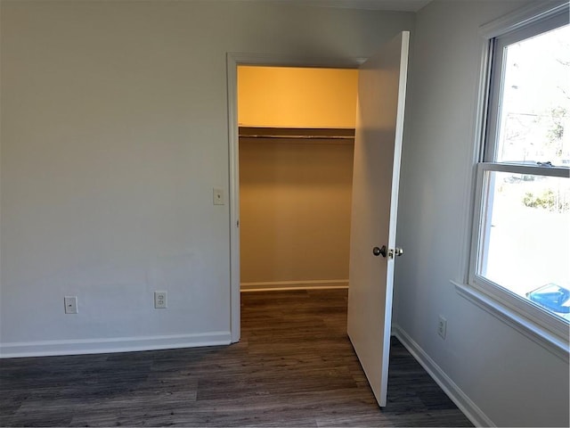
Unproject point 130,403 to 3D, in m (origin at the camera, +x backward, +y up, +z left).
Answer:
(-2.08, -1.06, 0.86)

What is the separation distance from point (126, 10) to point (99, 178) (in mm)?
1069

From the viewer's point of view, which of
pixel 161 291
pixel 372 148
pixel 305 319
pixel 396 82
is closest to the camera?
pixel 396 82

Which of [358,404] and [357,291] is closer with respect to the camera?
[358,404]

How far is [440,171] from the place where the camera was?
2271mm

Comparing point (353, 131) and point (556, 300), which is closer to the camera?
point (556, 300)

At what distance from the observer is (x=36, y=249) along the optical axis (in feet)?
8.11

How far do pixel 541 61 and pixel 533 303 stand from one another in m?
1.06

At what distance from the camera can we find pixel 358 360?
2.50m

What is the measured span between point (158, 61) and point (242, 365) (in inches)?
80.3

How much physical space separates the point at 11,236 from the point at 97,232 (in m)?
0.54

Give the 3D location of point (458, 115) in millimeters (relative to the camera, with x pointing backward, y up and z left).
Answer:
(-2082, 550, -968)

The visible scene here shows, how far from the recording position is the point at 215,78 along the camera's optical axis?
2441 mm

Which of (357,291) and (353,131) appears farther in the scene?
(353,131)

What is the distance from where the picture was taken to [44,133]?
7.78 feet

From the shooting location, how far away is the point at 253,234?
12.2 ft

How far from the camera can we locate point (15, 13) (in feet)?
7.39

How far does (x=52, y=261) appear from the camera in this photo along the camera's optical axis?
98.3 inches

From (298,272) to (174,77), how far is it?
2.23 m

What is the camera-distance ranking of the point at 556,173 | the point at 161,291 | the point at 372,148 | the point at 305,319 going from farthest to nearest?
the point at 305,319
the point at 161,291
the point at 372,148
the point at 556,173

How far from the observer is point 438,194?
7.51ft

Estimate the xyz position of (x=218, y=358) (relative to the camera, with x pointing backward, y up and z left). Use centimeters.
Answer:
(-254, -99, 45)

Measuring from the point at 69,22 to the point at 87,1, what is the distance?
17 centimetres
